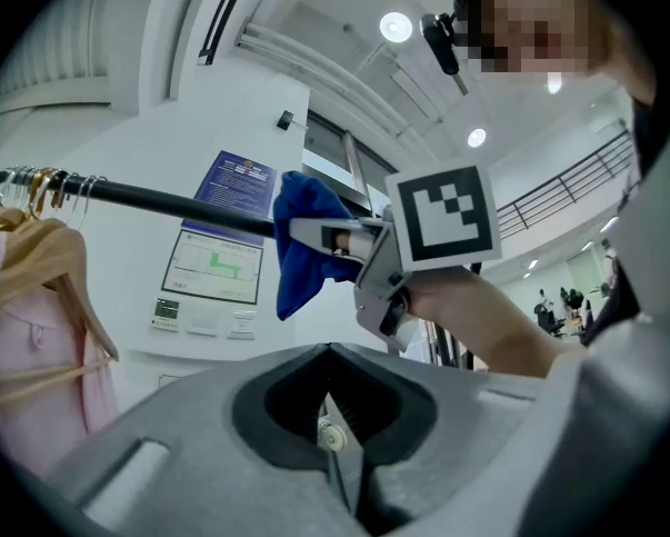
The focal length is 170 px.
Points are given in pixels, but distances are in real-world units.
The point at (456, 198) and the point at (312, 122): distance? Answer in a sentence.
They're about 3158 millimetres apart.
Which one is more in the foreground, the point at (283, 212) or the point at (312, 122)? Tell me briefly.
Looks like the point at (283, 212).
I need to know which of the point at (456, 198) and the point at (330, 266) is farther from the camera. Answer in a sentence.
It would be the point at (330, 266).
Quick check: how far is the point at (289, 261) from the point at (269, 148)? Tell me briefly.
About 941 millimetres, straight-line.
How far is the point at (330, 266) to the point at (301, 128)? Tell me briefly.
Straight line: 1428 millimetres.
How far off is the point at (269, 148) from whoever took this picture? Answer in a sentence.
I'd say 778 millimetres.
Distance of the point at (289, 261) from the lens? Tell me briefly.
Depth: 190 millimetres.
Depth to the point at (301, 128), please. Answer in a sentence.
It's roughly 1064 millimetres from the lens.
